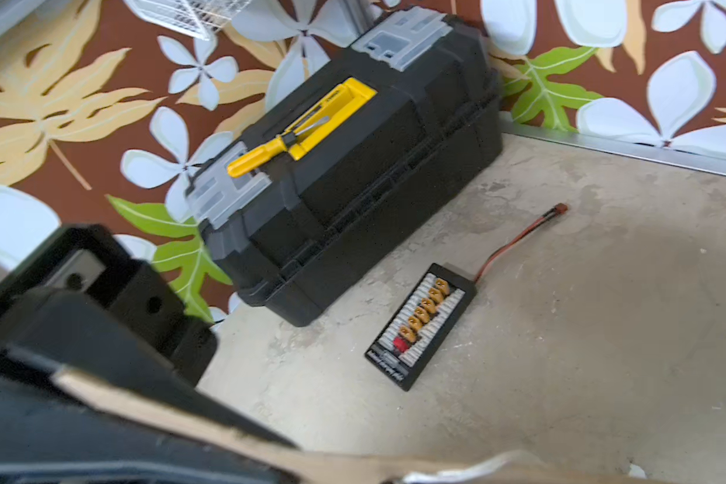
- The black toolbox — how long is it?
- 38.5 cm.
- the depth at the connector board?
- 46.6 cm.
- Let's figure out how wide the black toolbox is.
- 23.8 cm.
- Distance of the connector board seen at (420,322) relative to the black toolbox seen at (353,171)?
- 18.2 cm.
